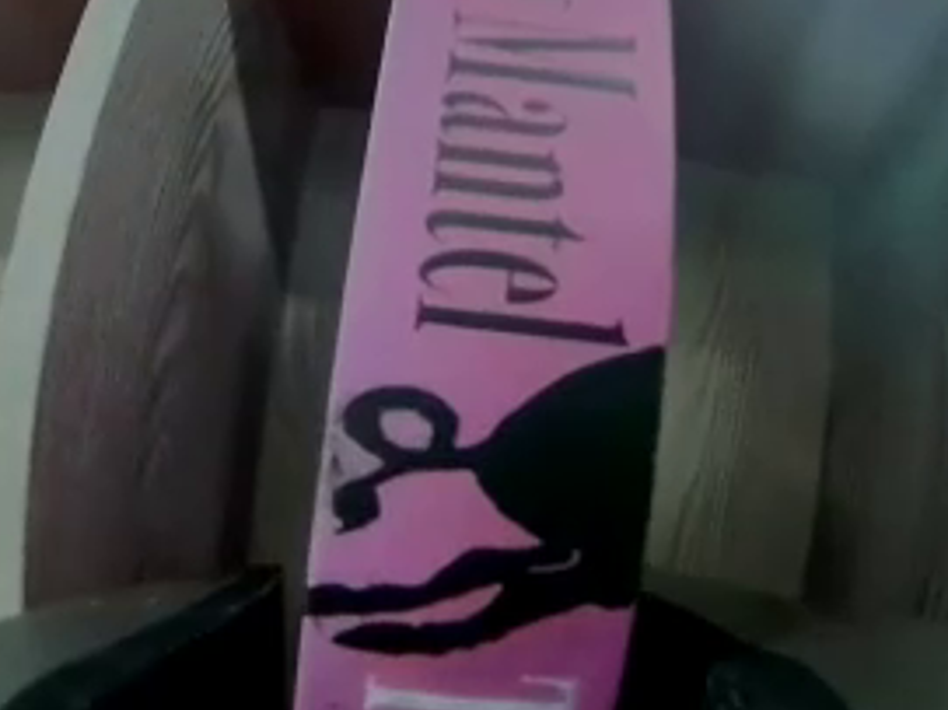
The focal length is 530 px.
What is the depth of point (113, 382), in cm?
9.9
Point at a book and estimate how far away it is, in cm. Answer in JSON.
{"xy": [501, 274], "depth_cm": 5.6}
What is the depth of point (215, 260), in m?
0.141
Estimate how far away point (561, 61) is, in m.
0.058
